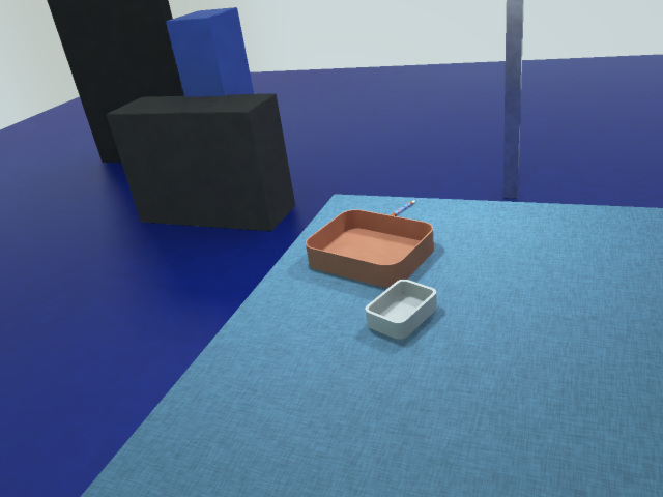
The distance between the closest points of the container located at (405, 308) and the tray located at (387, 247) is 3 cm.
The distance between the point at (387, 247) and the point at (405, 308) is 21 cm.
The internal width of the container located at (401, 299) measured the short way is 7 cm.
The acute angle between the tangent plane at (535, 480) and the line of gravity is 90°.
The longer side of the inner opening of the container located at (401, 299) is 10 cm.
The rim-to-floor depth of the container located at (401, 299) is 3 cm.
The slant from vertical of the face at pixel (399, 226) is 0°.
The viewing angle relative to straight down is 61°.
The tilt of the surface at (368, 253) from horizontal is 0°.
